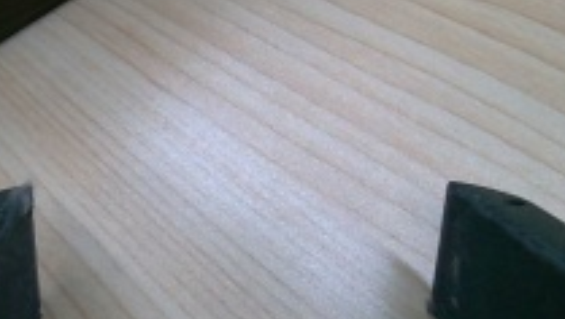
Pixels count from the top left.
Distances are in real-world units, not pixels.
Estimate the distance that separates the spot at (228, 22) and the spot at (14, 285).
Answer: 85mm
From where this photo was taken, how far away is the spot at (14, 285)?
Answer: 74mm
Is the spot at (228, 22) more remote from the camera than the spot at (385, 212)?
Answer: yes
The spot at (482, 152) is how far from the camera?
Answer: 130mm
